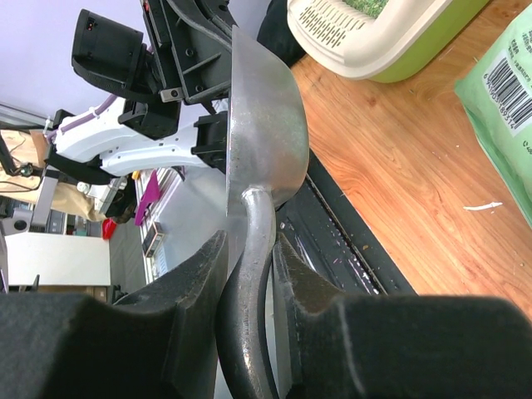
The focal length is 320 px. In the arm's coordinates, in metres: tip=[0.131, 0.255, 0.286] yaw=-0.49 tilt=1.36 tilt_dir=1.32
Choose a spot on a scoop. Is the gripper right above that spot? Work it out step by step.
Scoop: at (268, 133)
Spot straight below the gripper: (461, 286)
Gap right in the image ≈ 0.019 m, ignoring height (the point only appears left of the landing spot because of the viewpoint)
Gap up in the image ≈ 0.045 m
Image right, in the arm's axes = (cos(yaw), sin(yaw)) = (cos(-0.49), sin(-0.49)) = (0.882, -0.471)
Image up, in the arm's axes = (-sin(yaw), cos(yaw)) = (0.471, 0.882)
Move = gap right · image right + gap up · image up = 0.019 · (0.882, -0.471) + 0.045 · (0.471, 0.882) = (0.038, 0.031) m
Goal = tip + move = (0.131, 0.255) + (0.038, 0.031) = (0.169, 0.286) m
Distance to move = √(0.038² + 0.031²) = 0.049 m
Lined up (within 0.02 m)? 0.049 ≥ 0.02, so no
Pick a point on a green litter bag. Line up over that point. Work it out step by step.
Green litter bag: at (494, 93)
Spot straight below the gripper: (461, 286)
Gap right in the image ≈ 0.081 m
Gap up in the image ≈ 0.154 m
Image right, in the arm's axes = (cos(yaw), sin(yaw)) = (cos(-0.49), sin(-0.49)) = (0.882, -0.471)
Image up, in the arm's axes = (-sin(yaw), cos(yaw)) = (0.471, 0.882)
Move = gap right · image right + gap up · image up = 0.081 · (0.882, -0.471) + 0.154 · (0.471, 0.882) = (0.144, 0.098) m
Goal = tip + move = (0.131, 0.255) + (0.144, 0.098) = (0.275, 0.353) m
Distance to move = √(0.144² + 0.098²) = 0.174 m
Lined up to begin with (within 0.02 m)? 0.174 ≥ 0.02, so no
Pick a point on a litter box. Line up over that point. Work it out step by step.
Litter box: at (386, 47)
Spot straight below the gripper: (461, 286)
Gap right in the image ≈ 0.007 m, ignoring height (the point only appears left of the landing spot because of the viewpoint)
Gap up in the image ≈ 0.246 m
Image right, in the arm's axes = (cos(yaw), sin(yaw)) = (cos(-0.49), sin(-0.49)) = (0.882, -0.471)
Image up, in the arm's axes = (-sin(yaw), cos(yaw)) = (0.471, 0.882)
Move = gap right · image right + gap up · image up = 0.007 · (0.882, -0.471) + 0.246 · (0.471, 0.882) = (0.122, 0.214) m
Goal = tip + move = (0.131, 0.255) + (0.122, 0.214) = (0.253, 0.469) m
Distance to move = √(0.122² + 0.214²) = 0.246 m
Lined up to begin with (within 0.02 m)? 0.246 ≥ 0.02, so no
